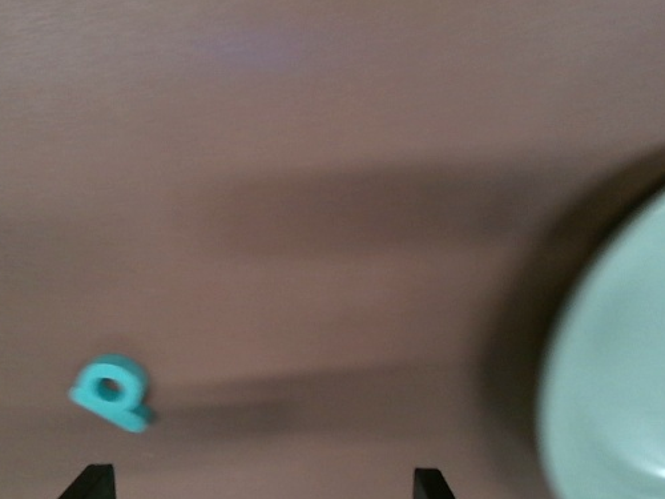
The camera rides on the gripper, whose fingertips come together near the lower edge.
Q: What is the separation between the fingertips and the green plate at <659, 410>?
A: Around 171 mm, I'd say.
